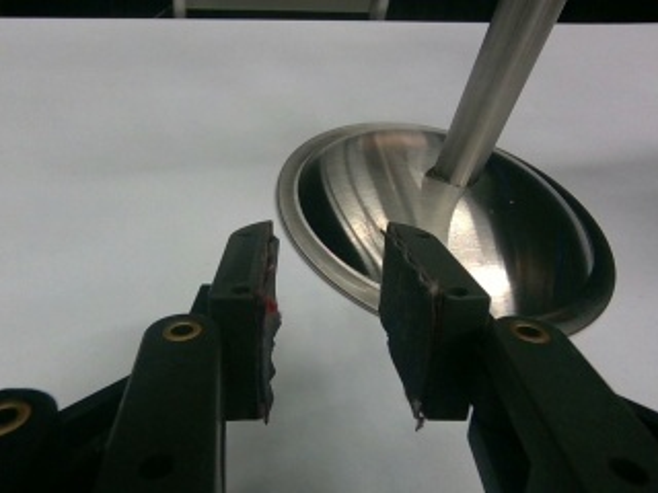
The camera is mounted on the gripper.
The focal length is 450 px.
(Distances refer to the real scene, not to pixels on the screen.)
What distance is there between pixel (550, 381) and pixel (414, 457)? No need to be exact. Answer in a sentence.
The actual distance between pixel (550, 381) and pixel (414, 457) is close to 7 cm.
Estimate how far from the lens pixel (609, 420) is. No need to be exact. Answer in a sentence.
The range from the camera to pixel (609, 420) is 6 cm.
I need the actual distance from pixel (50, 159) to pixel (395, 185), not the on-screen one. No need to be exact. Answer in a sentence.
Between pixel (50, 159) and pixel (395, 185), the distance is 16 cm.
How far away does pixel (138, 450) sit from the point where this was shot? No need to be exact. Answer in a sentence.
Pixel (138, 450) is at a depth of 5 cm.
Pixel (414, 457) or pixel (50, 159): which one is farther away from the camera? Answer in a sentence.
Seen from the camera, of pixel (414, 457) and pixel (50, 159) the further one is pixel (50, 159).
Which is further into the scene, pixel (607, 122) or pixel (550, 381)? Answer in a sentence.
Measured from the camera, the farther of pixel (607, 122) and pixel (550, 381) is pixel (607, 122).
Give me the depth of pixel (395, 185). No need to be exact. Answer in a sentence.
Judging by eye, pixel (395, 185) is 20 cm from the camera.
